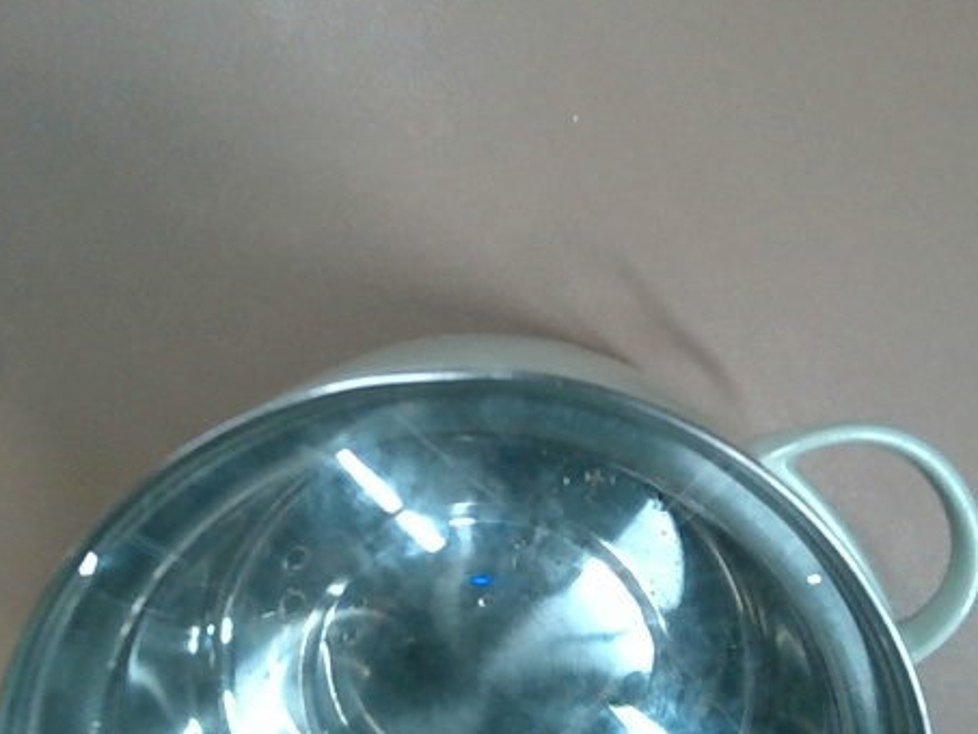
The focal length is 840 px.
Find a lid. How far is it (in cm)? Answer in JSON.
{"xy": [525, 581], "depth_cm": 23.8}
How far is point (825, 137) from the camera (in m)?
0.316
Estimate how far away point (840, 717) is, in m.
0.215
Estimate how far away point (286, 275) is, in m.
0.319
